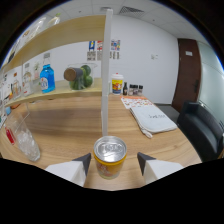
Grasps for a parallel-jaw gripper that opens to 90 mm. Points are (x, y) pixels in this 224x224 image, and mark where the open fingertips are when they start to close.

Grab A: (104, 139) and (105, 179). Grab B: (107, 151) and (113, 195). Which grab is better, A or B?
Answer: A

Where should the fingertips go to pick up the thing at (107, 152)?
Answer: [[89, 155], [130, 158]]

